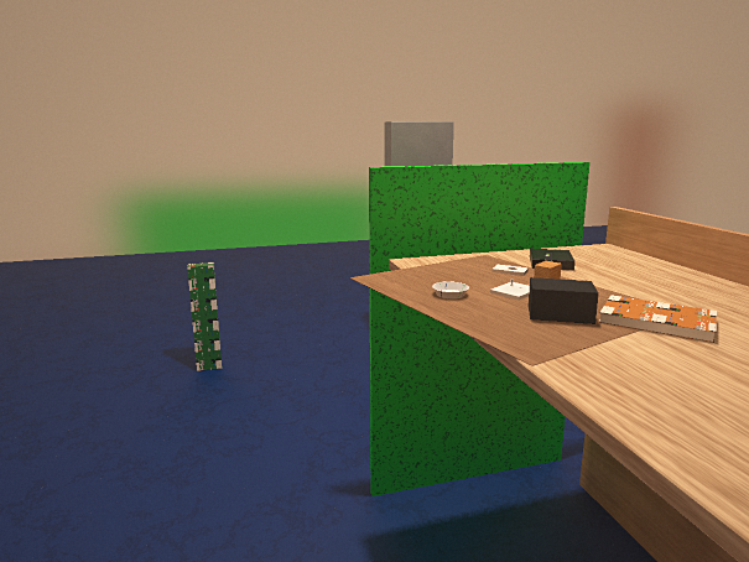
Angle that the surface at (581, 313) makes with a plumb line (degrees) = 0
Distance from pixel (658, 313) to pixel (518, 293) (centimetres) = 26.2
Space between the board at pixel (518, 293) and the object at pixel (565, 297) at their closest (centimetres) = 3.9
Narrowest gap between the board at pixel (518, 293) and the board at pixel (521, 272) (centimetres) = 8.8
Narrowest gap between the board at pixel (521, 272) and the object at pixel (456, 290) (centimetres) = 18.1
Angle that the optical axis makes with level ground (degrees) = 16
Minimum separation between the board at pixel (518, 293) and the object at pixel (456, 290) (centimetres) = 5.0
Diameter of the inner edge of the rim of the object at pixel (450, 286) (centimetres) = 7.3
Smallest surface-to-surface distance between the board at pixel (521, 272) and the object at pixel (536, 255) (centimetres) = 3.3
